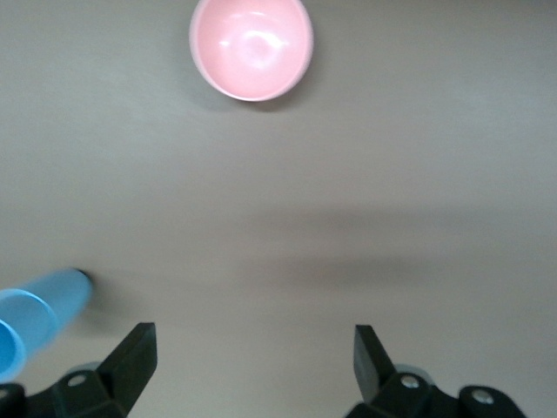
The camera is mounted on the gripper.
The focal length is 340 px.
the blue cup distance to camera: 0.377 m
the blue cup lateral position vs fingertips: left 0.262 m
